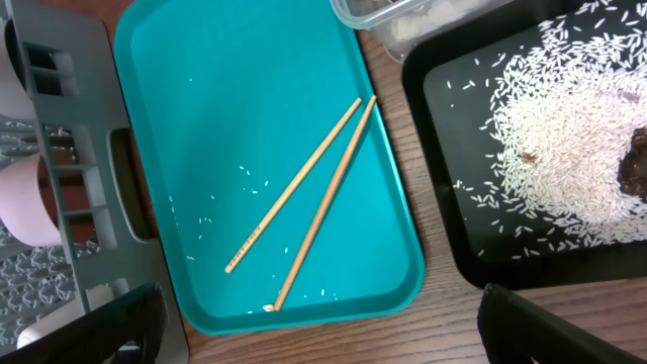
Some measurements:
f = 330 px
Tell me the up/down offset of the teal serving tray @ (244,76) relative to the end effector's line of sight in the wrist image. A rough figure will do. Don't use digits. up: three centimetres
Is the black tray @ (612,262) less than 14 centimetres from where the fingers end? no
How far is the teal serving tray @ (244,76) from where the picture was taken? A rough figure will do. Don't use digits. thirty-five centimetres
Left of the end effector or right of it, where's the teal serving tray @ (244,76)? left
